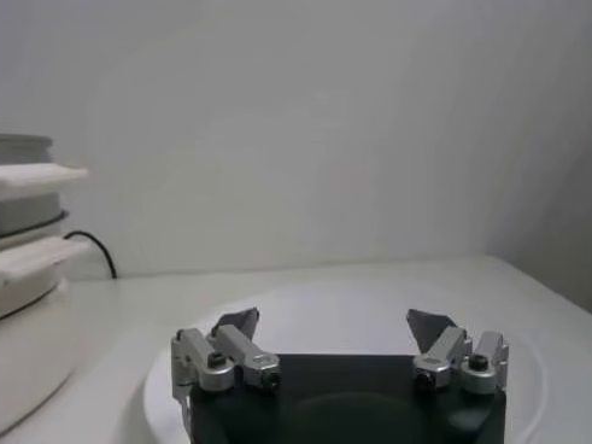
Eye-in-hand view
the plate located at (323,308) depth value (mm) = 453
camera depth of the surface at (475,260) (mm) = 622
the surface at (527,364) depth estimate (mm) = 295
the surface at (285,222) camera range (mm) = 644
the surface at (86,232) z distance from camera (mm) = 663
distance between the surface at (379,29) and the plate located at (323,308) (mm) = 414
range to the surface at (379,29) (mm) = 579
